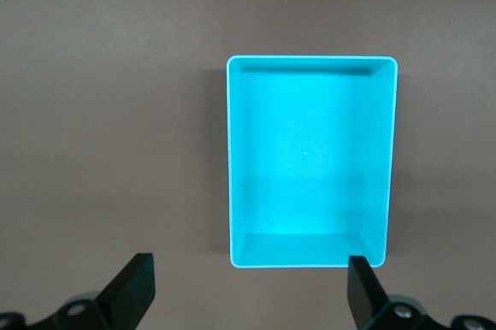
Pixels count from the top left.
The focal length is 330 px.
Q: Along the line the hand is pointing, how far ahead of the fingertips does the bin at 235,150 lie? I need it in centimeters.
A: 35.3 centimeters.
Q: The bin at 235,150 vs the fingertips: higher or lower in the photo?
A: Higher.
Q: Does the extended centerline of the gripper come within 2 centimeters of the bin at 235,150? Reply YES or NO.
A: NO.
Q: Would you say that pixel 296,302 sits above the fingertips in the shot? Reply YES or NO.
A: NO.
